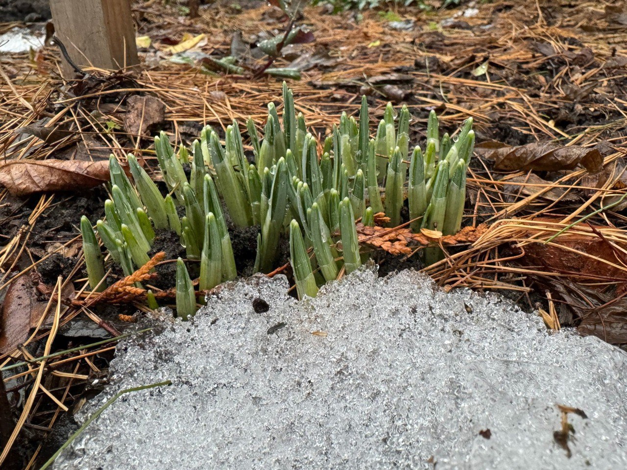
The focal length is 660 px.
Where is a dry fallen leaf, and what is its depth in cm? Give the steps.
Position in the image: (540, 157)
Opposite edges: (474, 150), (602, 159)
Apparent size = sqrt((602 - 474)^2 + (159 - 150)^2) = 128 px
Physical size: about 8.9 cm
Depth = focal length * physical size / apparent size = 660 * 8.9 / 128 = 45.9 cm
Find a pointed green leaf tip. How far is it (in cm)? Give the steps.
Position in the image: (301, 263)
Opposite edges: (292, 219), (309, 296)
Apparent size = sqrt((309 - 292)^2 + (296 - 219)^2) = 79 px
Physical size: about 4.0 cm
Depth = focal length * physical size / apparent size = 660 * 4.0 / 79 = 33.4 cm
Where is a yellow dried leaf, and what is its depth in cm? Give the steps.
Position in the image: (185, 44)
Opposite edges: (165, 51), (205, 36)
Apparent size = sqrt((205 - 165)^2 + (51 - 36)^2) = 43 px
Physical size: about 5.4 cm
Depth = focal length * physical size / apparent size = 660 * 5.4 / 43 = 82.9 cm
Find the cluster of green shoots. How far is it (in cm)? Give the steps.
Position in the image: (281, 196)
Opposite edges: (84, 231), (466, 165)
Apparent size = sqrt((466 - 84)^2 + (231 - 165)^2) = 388 px
Physical size: about 21.5 cm
Depth = focal length * physical size / apparent size = 660 * 21.5 / 388 = 36.6 cm
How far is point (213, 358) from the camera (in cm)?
32.8
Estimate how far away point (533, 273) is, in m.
0.371
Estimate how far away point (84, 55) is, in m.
0.553
